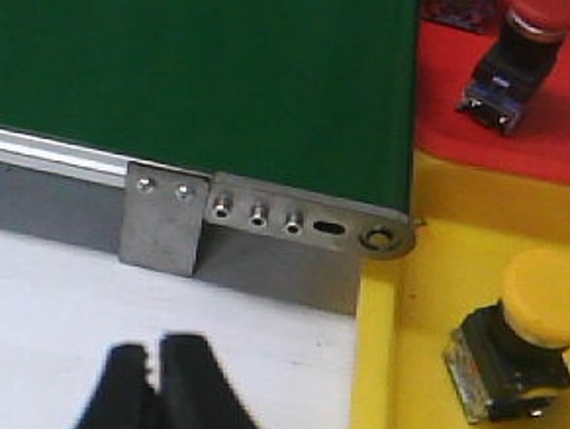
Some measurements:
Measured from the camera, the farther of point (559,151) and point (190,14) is point (559,151).
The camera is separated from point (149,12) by 0.417 metres.
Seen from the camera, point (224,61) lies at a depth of 0.407 metres.
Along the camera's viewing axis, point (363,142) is 0.394 metres out.
